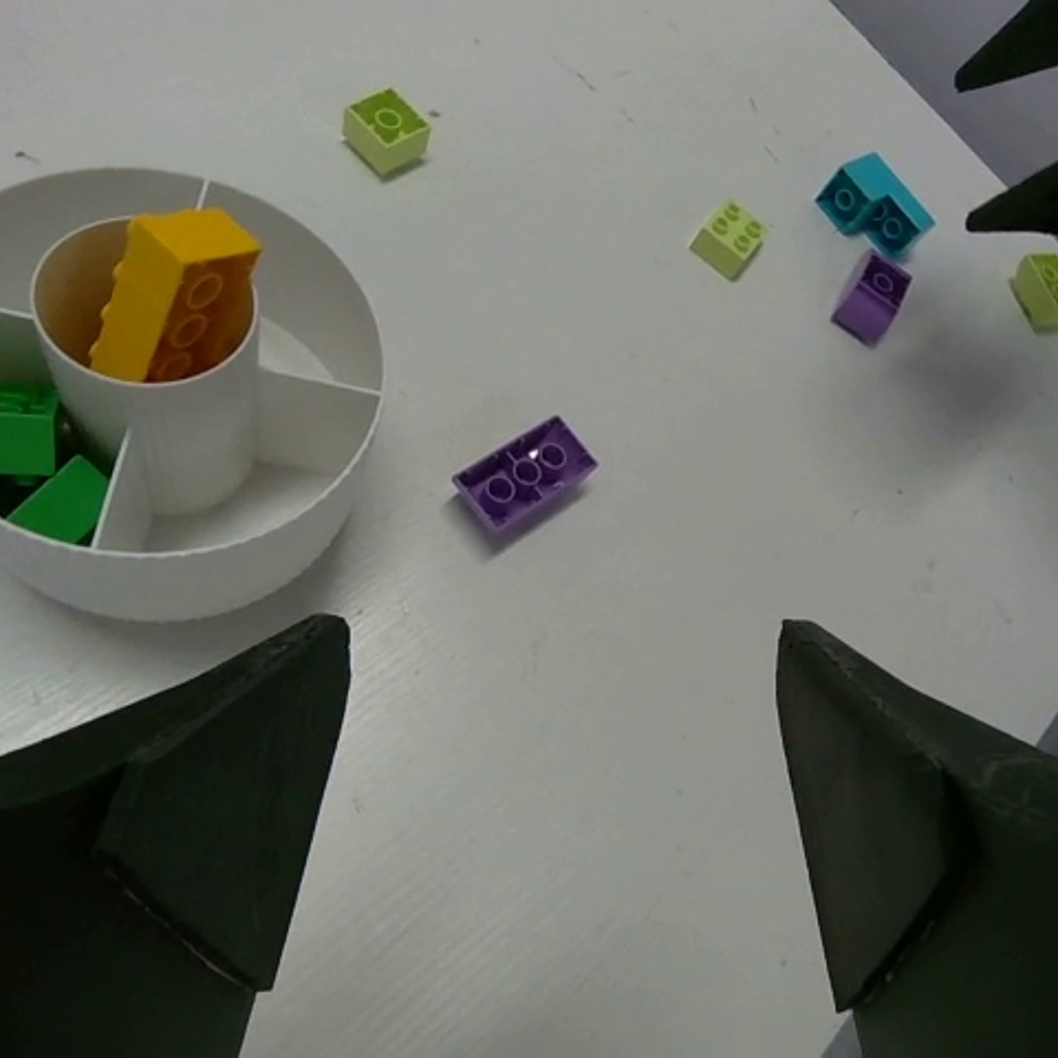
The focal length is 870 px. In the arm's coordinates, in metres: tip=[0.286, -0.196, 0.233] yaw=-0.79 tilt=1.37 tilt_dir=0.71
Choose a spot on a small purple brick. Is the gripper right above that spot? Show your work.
Small purple brick: at (541, 463)
Going straight down, the gripper lands at: (382, 824)
Offset right in the picture ≈ 0.049 m
Offset up in the picture ≈ 0.158 m
Picture right, in the arm's axes = (cos(yaw), sin(yaw)) = (cos(-0.79), sin(-0.79)) = (0.704, -0.710)
Picture up, in the arm's axes = (-sin(yaw), cos(yaw)) = (0.710, 0.704)
Move = offset right × picture right + offset up × picture up = 0.049 × (0.704, -0.710) + 0.158 × (0.710, 0.704) = (0.147, 0.076) m
Goal = tip + move = (0.286, -0.196) + (0.147, 0.076) = (0.433, -0.120) m
Distance to move = √(0.147² + 0.076²) = 0.165 m
Lined up (within 0.02 m)? 0.165 ≥ 0.02, so no
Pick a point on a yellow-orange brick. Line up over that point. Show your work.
Yellow-orange brick: at (177, 314)
Going straight down, the gripper lands at: (382, 824)
Offset right in the picture ≈ -0.092 m
Offset up in the picture ≈ 0.120 m
Picture right, in the arm's axes = (cos(yaw), sin(yaw)) = (cos(-0.79), sin(-0.79)) = (0.704, -0.710)
Picture up, in the arm's axes = (-sin(yaw), cos(yaw)) = (0.710, 0.704)
Move = offset right × picture right + offset up × picture up = -0.092 × (0.704, -0.710) + 0.120 × (0.710, 0.704) = (0.020, 0.150) m
Goal = tip + move = (0.286, -0.196) + (0.020, 0.150) = (0.306, -0.046) m
Distance to move = √(0.020² + 0.150²) = 0.151 m
Lined up before moving (within 0.02 m)? 0.151 ≥ 0.02, so no
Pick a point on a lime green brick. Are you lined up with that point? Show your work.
Lime green brick: at (726, 243)
Going straight down, the gripper lands at: (382, 824)
Offset right in the picture ≈ 0.154 m
Offset up in the picture ≈ 0.329 m
Picture right, in the arm's axes = (cos(yaw), sin(yaw)) = (cos(-0.79), sin(-0.79)) = (0.704, -0.710)
Picture up, in the arm's axes = (-sin(yaw), cos(yaw)) = (0.710, 0.704)
Move = offset right × picture right + offset up × picture up = 0.154 × (0.704, -0.710) + 0.329 × (0.710, 0.704) = (0.342, 0.122) m
Goal = tip + move = (0.286, -0.196) + (0.342, 0.122) = (0.628, -0.074) m
Distance to move = √(0.342² + 0.122²) = 0.363 m
Lined up (within 0.02 m)? 0.363 ≥ 0.02, so no
